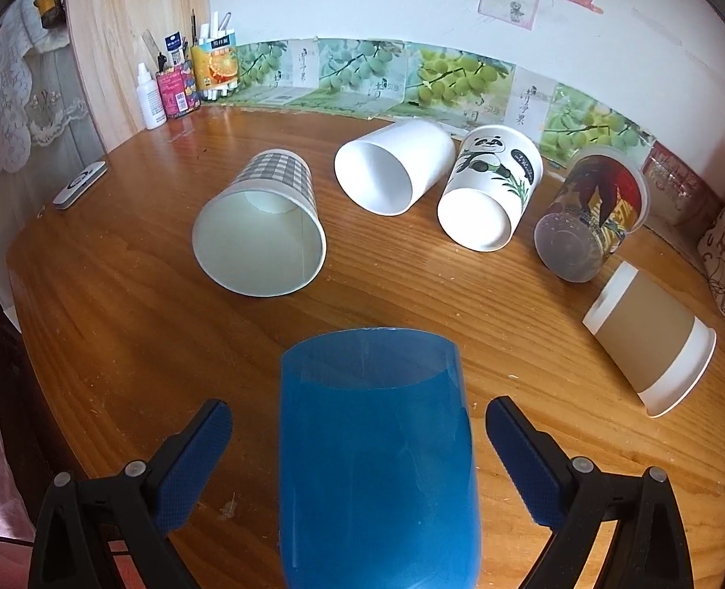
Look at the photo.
viewer distance to the surface at 317,475: 7 cm.
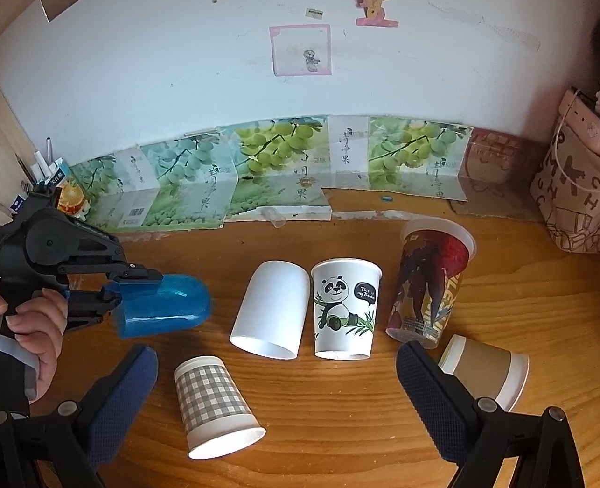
viewer distance to the surface at 409,189: 41 cm.
